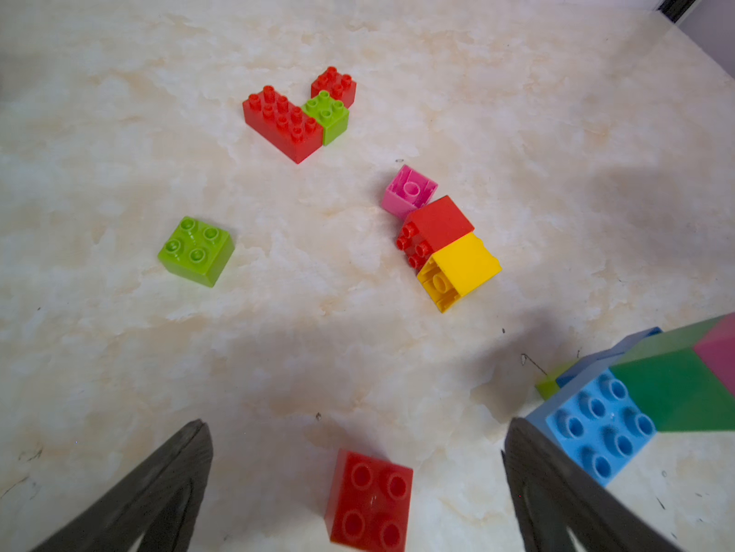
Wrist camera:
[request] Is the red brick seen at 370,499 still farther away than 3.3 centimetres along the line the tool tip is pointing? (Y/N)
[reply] N
